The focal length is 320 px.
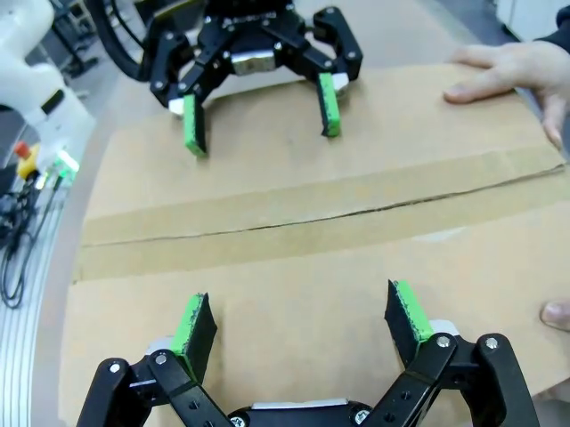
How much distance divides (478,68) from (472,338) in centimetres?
21.8

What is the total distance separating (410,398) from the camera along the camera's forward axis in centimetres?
7.5

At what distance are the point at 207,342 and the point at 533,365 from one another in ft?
0.51

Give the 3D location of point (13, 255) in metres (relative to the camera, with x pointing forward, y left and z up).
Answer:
(0.526, 0.593, -0.077)

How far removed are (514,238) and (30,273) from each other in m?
0.71

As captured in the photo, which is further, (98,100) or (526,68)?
(98,100)

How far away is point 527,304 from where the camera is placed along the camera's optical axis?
0.412 ft

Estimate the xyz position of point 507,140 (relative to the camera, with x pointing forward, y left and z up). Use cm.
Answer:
(17.8, -15.0, 5.4)

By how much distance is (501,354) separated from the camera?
0.256ft

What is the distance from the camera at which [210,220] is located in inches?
7.44

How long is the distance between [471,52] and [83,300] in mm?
345

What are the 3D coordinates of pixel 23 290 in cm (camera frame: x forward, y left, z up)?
(47.3, 50.9, -13.7)

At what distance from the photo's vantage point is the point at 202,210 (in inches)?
7.62

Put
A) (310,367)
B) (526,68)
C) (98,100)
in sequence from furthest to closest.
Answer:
(98,100) → (526,68) → (310,367)

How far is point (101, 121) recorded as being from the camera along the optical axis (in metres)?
0.45

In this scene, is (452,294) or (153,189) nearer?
(452,294)

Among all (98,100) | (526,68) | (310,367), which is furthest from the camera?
(98,100)

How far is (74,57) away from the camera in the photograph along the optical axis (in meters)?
2.40

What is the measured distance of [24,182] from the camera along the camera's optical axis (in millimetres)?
653

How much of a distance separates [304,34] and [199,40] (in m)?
0.08

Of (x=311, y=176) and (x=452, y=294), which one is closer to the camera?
(x=452, y=294)

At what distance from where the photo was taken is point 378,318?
14.2 centimetres

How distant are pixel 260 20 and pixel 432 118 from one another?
0.14 meters
